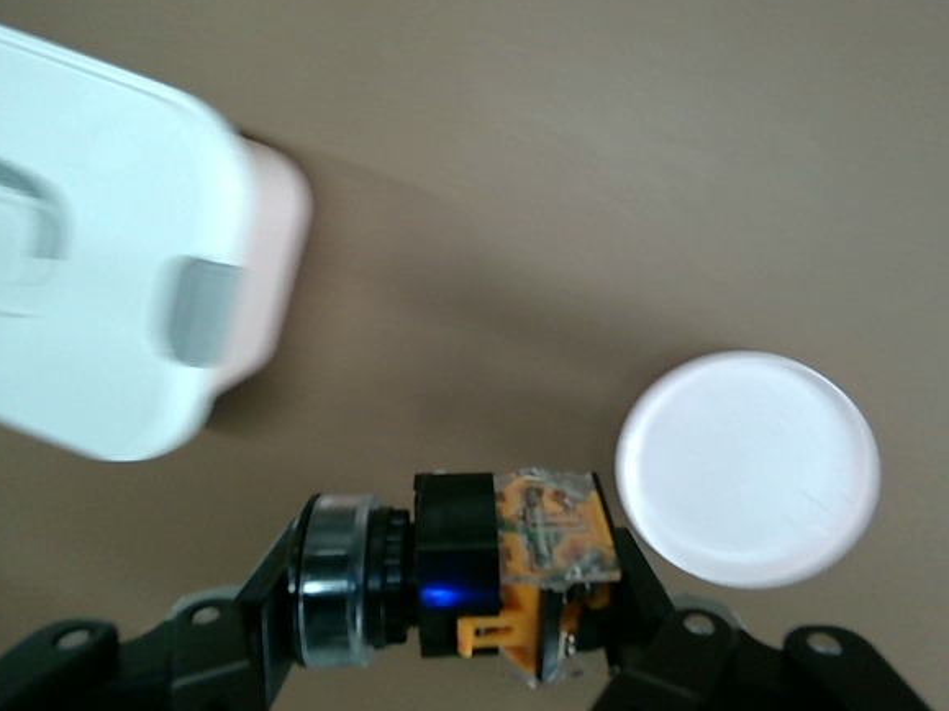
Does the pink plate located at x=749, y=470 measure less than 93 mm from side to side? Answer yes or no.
No.
